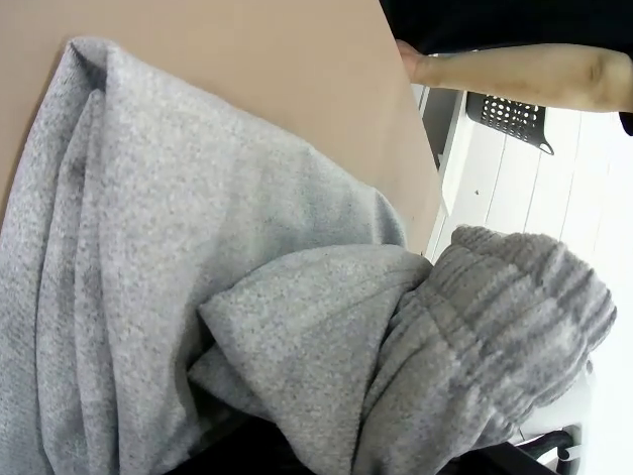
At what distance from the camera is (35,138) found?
0.053 meters

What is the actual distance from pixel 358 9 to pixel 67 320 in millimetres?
181

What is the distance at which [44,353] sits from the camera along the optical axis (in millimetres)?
66

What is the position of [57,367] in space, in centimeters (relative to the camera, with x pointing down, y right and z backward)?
(3.1, -6.2, -6.8)

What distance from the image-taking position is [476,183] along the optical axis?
5.153 ft

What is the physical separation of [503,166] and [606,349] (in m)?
1.061

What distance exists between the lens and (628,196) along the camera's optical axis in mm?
1298

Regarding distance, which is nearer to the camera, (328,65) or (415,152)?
(328,65)

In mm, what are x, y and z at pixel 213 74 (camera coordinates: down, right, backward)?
(-46, -29, -93)

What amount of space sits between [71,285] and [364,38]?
179 mm

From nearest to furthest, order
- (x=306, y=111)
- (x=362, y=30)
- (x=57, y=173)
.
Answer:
(x=57, y=173), (x=306, y=111), (x=362, y=30)

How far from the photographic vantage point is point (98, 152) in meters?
0.063

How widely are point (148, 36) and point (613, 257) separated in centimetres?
194.2

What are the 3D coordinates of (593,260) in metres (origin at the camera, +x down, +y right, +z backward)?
(0.104, 1.312, -1.380)

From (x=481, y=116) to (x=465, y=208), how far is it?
85.3cm

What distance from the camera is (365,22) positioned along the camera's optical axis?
0.560 ft

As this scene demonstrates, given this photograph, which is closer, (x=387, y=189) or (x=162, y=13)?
(x=162, y=13)

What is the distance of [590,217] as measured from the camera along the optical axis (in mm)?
1383

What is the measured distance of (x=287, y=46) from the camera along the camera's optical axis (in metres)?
0.120

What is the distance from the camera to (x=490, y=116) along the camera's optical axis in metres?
0.782

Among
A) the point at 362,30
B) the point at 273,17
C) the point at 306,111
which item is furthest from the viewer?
the point at 362,30

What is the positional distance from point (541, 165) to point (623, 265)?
2.146ft

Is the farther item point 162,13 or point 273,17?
point 273,17
